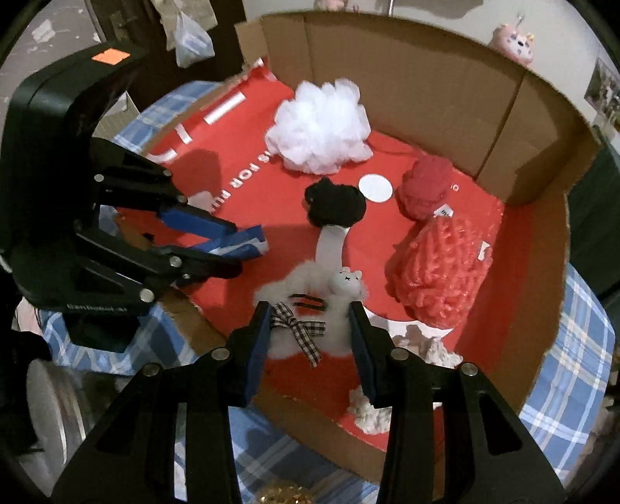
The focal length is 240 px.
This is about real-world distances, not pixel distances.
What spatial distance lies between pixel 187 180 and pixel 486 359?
0.31 metres

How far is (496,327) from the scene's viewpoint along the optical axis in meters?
0.12

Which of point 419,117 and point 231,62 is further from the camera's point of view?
point 231,62

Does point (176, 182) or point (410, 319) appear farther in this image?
point (176, 182)

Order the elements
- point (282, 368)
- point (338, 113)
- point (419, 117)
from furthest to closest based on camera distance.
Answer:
1. point (419, 117)
2. point (338, 113)
3. point (282, 368)

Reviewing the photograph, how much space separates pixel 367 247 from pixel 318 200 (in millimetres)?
54

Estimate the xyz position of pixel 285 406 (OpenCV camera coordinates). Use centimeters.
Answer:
(-1.4, 9.5, 11.9)

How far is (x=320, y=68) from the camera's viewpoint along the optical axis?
0.21 metres

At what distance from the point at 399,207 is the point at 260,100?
0.21 m

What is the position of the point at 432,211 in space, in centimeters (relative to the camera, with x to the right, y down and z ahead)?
(9.9, -2.8, 17.1)

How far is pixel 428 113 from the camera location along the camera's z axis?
7.15 inches

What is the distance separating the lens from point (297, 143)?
0.18 m

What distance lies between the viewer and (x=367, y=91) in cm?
20.6

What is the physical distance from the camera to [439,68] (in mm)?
136

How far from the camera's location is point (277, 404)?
0.384 feet

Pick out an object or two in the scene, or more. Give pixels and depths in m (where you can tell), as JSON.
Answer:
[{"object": "box", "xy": [538, 217]}, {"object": "white plush", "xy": [305, 287], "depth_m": 0.128}]

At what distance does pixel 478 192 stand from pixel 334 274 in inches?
7.45

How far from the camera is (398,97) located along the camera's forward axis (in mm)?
190
